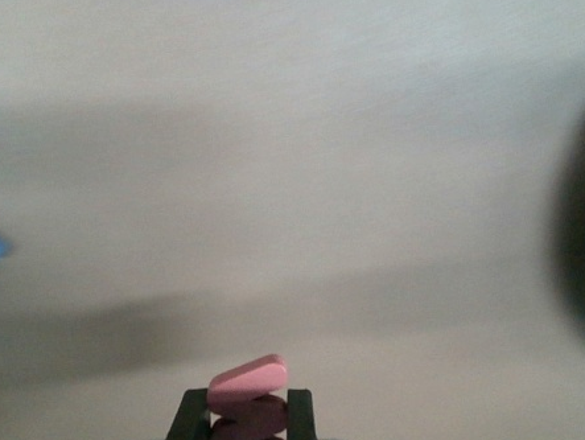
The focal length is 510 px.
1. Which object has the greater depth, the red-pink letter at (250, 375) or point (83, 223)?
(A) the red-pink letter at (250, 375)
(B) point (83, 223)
B
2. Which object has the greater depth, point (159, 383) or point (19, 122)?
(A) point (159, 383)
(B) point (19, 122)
A
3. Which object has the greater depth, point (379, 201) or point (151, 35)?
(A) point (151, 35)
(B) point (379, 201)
B
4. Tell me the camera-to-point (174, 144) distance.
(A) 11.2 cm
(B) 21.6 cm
B
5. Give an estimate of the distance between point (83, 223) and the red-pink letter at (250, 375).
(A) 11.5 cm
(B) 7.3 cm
A
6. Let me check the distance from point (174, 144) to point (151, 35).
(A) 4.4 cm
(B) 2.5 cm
A
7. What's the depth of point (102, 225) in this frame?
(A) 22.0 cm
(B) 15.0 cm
A
